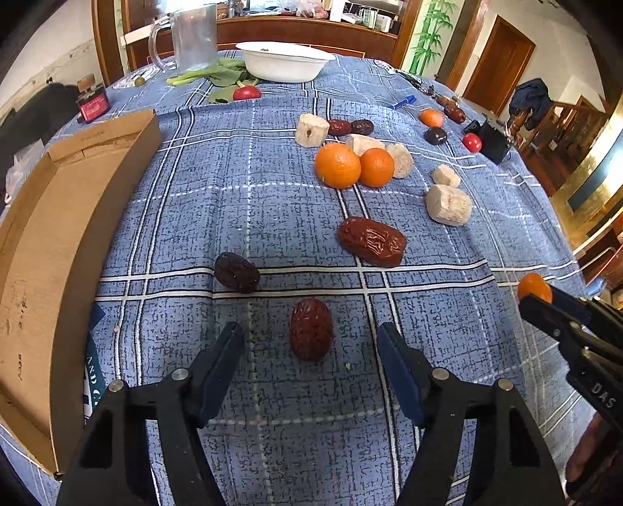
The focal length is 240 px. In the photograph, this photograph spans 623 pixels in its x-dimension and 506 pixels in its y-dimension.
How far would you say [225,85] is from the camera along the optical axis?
267mm

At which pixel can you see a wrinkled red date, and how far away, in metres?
(310, 329), 0.112 metres

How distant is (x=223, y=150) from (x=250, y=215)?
0.275 feet

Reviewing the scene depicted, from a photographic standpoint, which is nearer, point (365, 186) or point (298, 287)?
point (298, 287)

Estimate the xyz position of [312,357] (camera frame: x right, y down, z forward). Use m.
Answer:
(0.001, 0.047, 0.111)

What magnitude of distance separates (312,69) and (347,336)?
344 millimetres

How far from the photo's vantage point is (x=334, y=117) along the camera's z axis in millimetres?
241

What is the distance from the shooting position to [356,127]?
0.220 meters

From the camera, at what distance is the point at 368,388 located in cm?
11.4

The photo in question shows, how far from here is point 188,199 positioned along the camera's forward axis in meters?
0.160

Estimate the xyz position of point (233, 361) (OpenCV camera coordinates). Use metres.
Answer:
(-0.033, 0.042, 0.092)

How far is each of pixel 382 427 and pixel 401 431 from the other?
1.2 centimetres

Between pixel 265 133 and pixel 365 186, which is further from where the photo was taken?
pixel 265 133

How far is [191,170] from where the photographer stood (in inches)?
6.91

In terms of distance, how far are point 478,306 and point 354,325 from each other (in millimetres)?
101

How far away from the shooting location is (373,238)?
0.137m

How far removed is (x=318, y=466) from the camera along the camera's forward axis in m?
0.090
